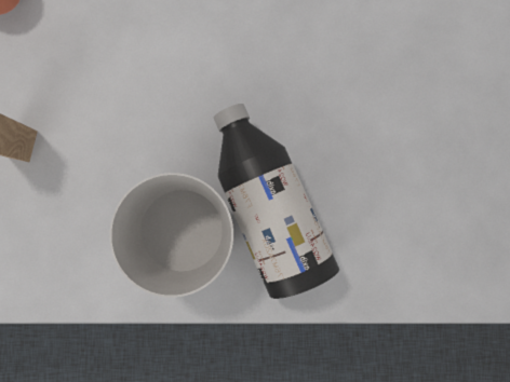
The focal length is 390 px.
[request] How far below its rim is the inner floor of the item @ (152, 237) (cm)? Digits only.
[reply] 8
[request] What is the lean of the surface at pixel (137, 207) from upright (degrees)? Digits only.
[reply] 5
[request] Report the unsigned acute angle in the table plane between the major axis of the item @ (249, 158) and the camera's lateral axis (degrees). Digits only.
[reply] 66
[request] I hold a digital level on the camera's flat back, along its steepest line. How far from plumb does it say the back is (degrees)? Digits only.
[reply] 84
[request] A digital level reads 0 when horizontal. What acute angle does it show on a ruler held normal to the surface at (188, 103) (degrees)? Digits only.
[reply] 90
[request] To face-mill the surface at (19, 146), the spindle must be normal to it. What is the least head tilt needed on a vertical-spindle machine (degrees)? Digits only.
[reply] 90
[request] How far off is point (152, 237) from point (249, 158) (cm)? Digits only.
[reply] 12
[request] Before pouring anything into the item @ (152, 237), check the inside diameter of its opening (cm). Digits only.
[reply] 9
